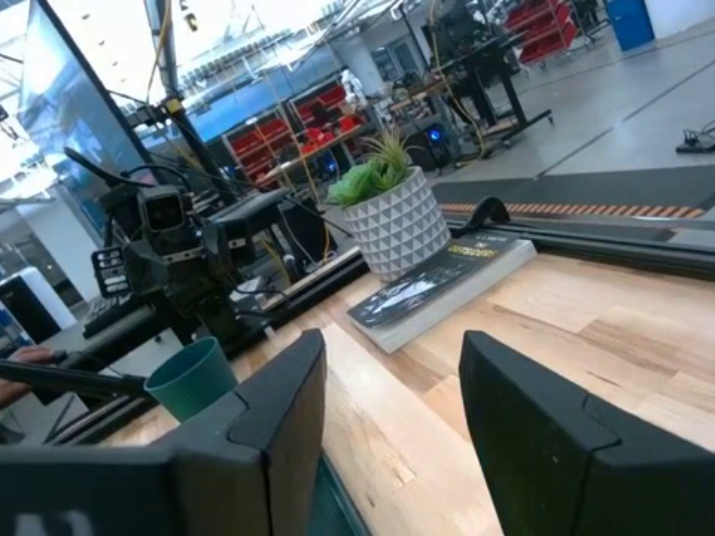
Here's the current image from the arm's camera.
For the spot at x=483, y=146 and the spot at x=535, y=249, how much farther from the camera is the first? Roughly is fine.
The spot at x=483, y=146 sits 392 centimetres further back.
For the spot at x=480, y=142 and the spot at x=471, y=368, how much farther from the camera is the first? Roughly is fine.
The spot at x=480, y=142 sits 441 centimetres further back.
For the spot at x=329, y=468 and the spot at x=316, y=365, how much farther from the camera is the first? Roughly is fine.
The spot at x=329, y=468 sits 31 centimetres further back.
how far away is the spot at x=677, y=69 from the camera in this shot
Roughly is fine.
It's about 399 centimetres away.
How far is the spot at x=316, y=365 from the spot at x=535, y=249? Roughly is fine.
53 centimetres or so.
